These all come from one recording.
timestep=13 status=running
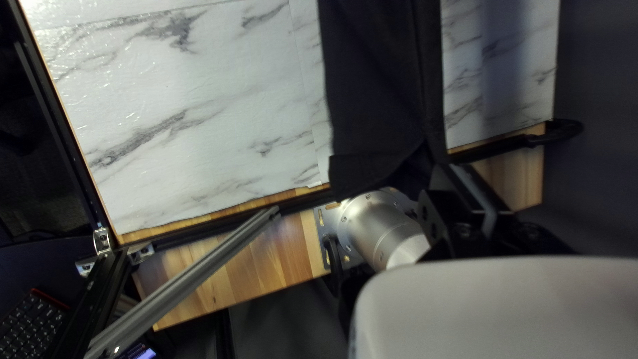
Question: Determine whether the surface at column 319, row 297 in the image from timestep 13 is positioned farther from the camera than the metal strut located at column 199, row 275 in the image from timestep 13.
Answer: yes

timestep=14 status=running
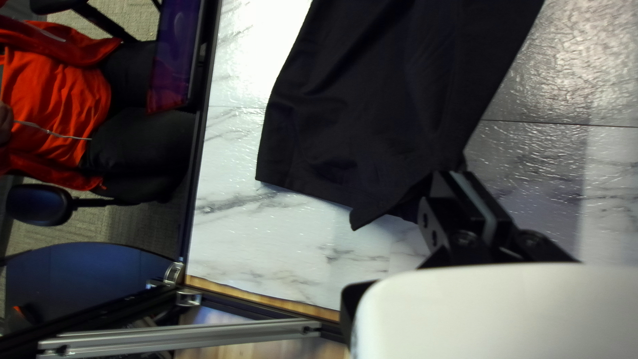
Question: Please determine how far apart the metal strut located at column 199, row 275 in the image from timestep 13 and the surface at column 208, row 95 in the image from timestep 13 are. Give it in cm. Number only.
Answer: 23.7

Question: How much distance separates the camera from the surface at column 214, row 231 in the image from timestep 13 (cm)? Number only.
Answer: 52.3

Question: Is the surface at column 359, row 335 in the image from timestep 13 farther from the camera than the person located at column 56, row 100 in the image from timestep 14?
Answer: no

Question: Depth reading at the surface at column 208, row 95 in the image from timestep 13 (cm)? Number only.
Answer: 47.6

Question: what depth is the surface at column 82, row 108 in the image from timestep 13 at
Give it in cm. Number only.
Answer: 43.9

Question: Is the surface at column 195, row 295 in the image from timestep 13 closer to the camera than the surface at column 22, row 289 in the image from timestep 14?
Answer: yes

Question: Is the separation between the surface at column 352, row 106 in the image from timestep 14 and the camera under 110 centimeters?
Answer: yes

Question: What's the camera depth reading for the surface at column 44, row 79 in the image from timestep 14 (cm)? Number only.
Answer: 91.5

